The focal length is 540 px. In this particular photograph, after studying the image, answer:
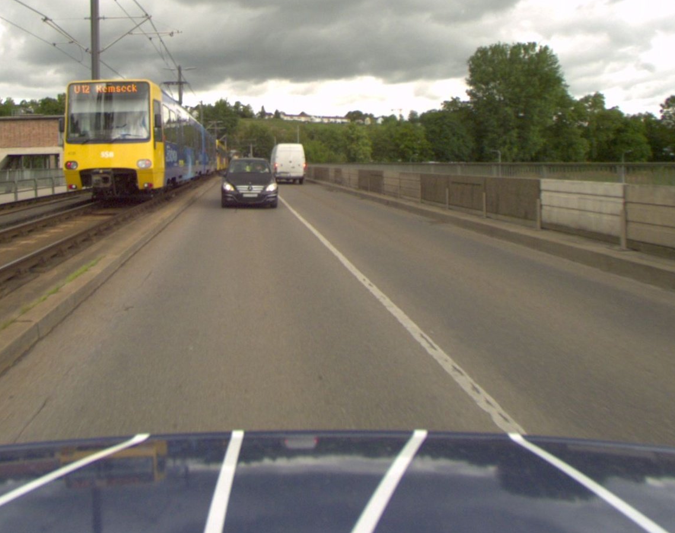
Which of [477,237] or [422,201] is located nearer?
[477,237]

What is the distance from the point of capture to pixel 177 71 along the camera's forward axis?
42908 millimetres

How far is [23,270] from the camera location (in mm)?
6436

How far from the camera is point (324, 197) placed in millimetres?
23215

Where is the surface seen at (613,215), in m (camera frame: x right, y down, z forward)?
(3.74, -0.79, 8.37)

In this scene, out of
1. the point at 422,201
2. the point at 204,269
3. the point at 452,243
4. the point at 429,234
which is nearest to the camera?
the point at 204,269

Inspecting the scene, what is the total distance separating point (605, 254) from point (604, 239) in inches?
8.4

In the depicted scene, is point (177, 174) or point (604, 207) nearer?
point (604, 207)

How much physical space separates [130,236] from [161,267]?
2196 millimetres

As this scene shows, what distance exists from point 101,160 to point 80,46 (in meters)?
6.69

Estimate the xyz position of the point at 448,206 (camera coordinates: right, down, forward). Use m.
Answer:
(2.68, -1.57, 14.33)

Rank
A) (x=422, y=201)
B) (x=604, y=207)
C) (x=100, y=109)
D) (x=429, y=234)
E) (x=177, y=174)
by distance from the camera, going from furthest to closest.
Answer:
(x=177, y=174), (x=422, y=201), (x=100, y=109), (x=429, y=234), (x=604, y=207)

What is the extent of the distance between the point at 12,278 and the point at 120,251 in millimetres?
2414

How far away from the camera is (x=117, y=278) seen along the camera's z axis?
23.7 feet

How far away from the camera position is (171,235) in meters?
11.4

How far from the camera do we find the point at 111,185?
42.4 ft

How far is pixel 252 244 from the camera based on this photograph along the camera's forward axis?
1050 cm

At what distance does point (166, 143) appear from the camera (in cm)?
1449

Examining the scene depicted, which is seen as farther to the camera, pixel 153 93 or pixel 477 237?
pixel 153 93

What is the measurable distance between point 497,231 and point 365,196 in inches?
407

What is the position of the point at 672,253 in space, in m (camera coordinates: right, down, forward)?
(3.88, -0.24, 7.38)

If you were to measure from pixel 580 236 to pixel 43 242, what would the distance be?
928cm

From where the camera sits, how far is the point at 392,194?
63.4 feet
